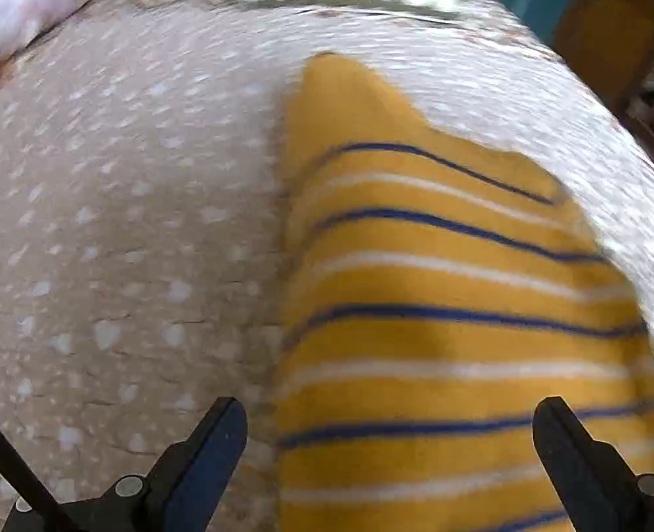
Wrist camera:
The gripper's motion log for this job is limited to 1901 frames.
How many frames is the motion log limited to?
The motion log is limited to 1901 frames.
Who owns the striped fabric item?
Can't tell from the photo.
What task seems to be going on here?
The gripper seems to be handling or folding a striped piece of clothing laid on a patterned cover.
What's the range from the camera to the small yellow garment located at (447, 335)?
Roughly 0.148 meters from the viewpoint.
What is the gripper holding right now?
Nothing that can be seen
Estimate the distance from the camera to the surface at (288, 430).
Looks like 0.136 meters.
